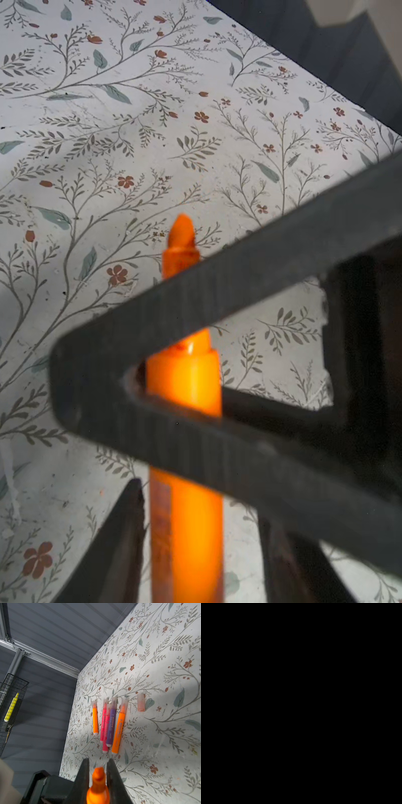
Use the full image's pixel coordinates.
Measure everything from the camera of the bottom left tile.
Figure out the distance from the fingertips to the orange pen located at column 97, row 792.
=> ~3.2 cm
